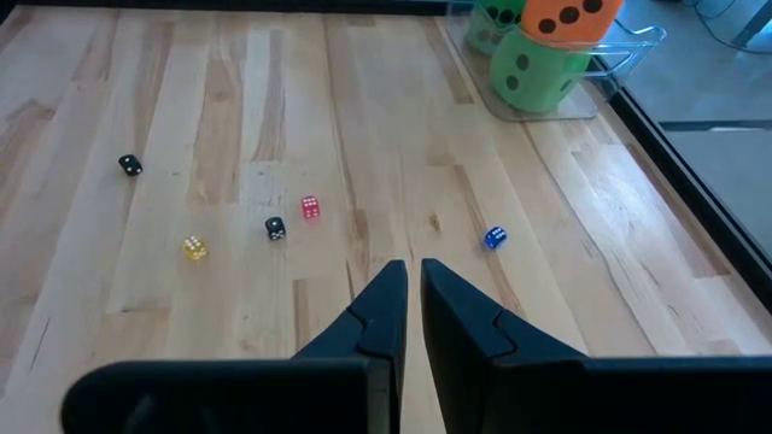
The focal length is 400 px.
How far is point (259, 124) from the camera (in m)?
0.406
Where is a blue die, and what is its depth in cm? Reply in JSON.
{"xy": [497, 234], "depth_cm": 34.1}
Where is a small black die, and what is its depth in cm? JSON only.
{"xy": [129, 163], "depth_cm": 34.2}
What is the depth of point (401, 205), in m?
0.364
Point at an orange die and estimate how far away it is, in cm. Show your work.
Position in the image: (559, 19)
Edge pixels: (522, 21), (613, 21)
Apparent size = 613 - 522 = 91 px
Real size ≈ 8.7 cm
Depth = focal length × real size / apparent size = 400 × 8.7 / 91 = 38.2 cm
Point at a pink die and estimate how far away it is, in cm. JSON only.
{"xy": [309, 204], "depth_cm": 34.3}
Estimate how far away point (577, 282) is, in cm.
33.7
